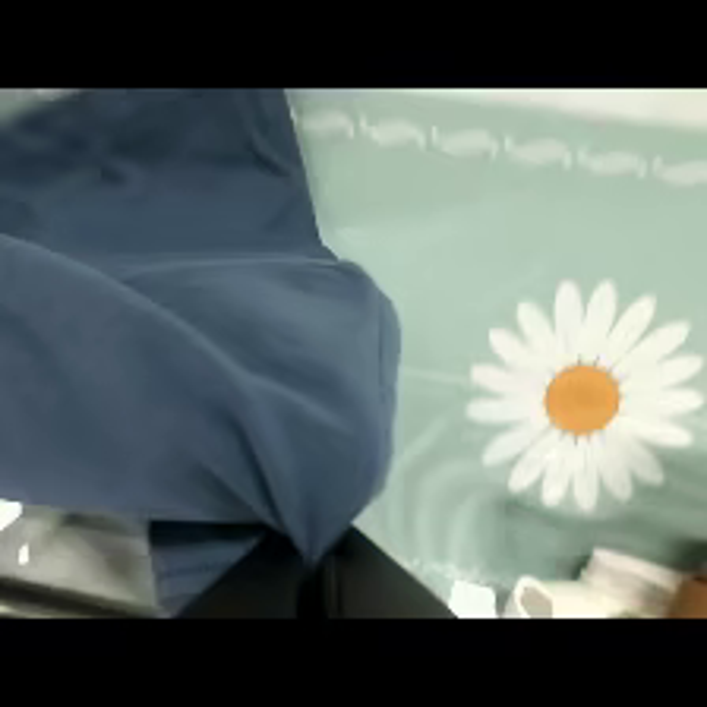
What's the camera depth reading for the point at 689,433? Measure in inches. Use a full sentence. From the look of it, the point at 689,433 is 15.8 inches from the camera.
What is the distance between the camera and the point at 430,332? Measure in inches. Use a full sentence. The point at 430,332 has a depth from the camera of 15.8 inches.
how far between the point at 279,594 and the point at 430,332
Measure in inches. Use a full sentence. The direct distance between the point at 279,594 and the point at 430,332 works out to 11.0 inches.
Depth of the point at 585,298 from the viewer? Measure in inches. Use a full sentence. The distance between the lens and the point at 585,298 is 15.1 inches.
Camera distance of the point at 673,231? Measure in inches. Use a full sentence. Along the camera's viewing axis, the point at 673,231 is 14.4 inches out.
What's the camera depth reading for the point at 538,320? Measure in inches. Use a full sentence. From the viewpoint of this photo, the point at 538,320 is 15.4 inches away.
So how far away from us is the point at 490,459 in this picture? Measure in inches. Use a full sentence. In this image, the depth of the point at 490,459 is roughly 16.6 inches.
